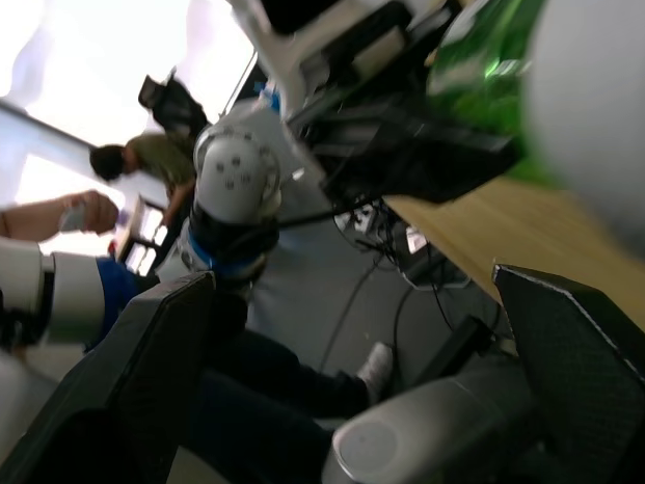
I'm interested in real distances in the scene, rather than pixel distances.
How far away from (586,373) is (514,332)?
0.026 m

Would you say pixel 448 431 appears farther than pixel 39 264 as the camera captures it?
Yes

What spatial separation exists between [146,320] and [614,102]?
88 millimetres

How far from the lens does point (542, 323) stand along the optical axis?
0.263 feet

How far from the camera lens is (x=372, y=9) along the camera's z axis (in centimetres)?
14.0

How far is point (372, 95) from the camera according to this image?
138 millimetres

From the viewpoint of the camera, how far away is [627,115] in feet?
0.216

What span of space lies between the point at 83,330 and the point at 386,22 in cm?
26.3

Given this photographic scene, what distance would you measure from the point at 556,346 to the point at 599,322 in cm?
1.1

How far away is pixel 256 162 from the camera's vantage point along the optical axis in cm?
24.1

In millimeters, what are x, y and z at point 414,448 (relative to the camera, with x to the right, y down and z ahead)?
(87, 195, 381)

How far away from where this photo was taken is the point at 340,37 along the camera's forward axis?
0.454 ft

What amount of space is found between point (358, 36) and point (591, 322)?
0.113 m

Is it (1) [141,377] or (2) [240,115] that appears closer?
(1) [141,377]

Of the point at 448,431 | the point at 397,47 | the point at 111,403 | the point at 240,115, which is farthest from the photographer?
the point at 448,431

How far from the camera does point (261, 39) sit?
142 mm

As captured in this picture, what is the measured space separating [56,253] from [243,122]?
0.523ft

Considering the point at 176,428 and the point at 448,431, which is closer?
the point at 176,428

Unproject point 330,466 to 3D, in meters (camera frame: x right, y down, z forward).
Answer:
(0.008, 0.227, 0.408)

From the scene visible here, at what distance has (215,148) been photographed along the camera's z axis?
238 mm

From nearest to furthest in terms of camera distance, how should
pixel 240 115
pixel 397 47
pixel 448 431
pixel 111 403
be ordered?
pixel 111 403
pixel 397 47
pixel 240 115
pixel 448 431

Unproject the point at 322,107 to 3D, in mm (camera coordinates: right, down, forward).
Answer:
(0, -47, 142)

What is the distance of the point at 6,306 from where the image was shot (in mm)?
241
